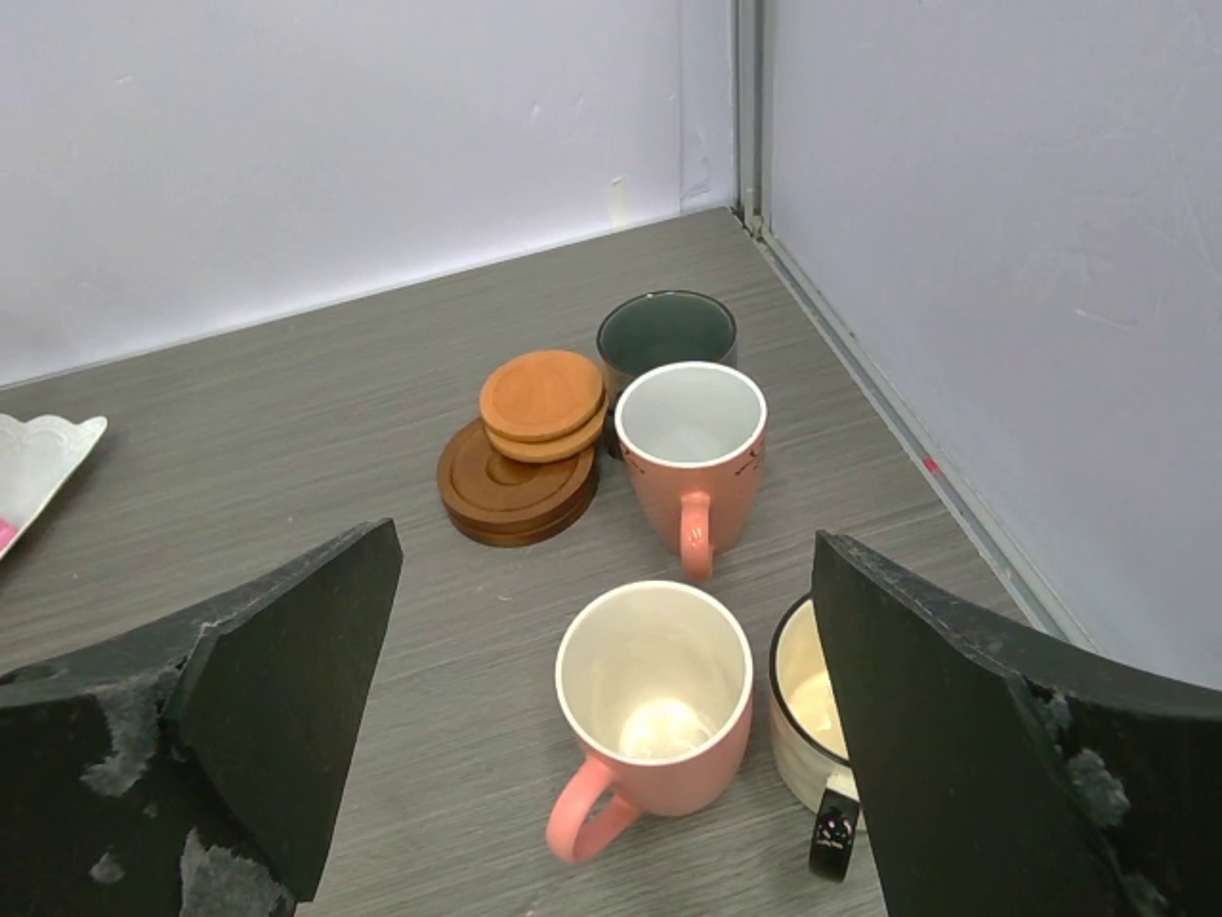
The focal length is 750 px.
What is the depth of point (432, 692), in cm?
42.5
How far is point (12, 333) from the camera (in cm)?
68.9
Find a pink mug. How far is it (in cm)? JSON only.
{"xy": [655, 658], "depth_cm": 35.7}
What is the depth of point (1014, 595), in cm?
43.6
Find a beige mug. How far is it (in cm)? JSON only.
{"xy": [799, 753], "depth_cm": 31.8}
